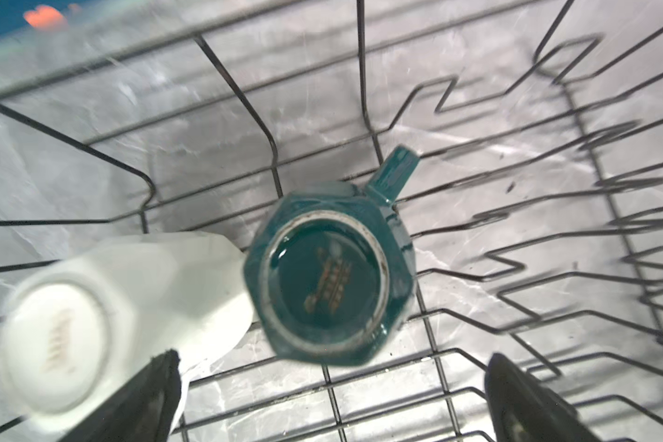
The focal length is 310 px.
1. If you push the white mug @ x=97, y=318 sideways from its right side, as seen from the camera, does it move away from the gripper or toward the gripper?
Away from the gripper
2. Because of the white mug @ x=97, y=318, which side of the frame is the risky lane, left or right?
Left
